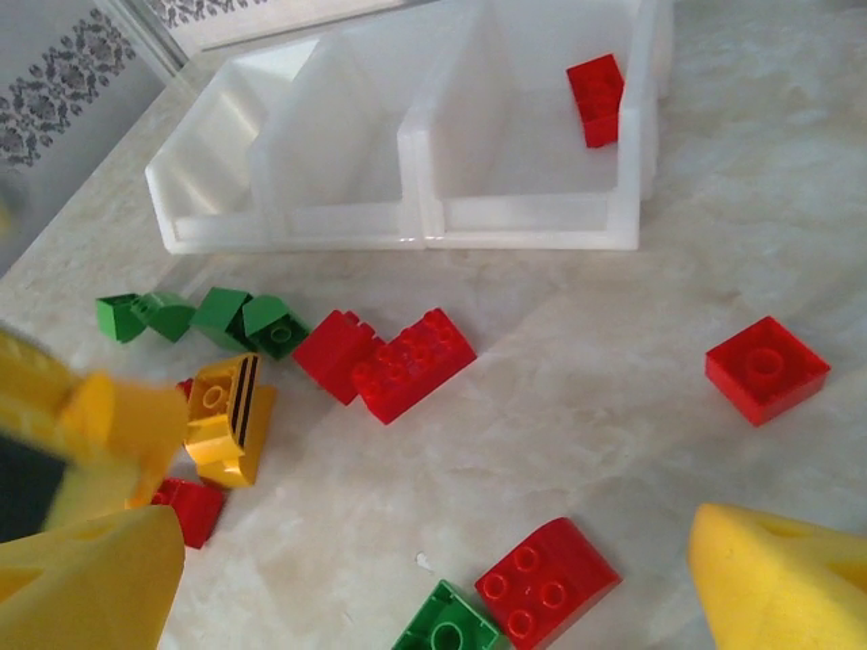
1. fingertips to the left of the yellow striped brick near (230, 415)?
no
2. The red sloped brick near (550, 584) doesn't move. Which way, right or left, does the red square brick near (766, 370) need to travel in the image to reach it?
left
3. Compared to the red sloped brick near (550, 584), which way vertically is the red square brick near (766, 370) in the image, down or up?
up
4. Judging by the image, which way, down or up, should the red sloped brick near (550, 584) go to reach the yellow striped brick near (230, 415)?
up
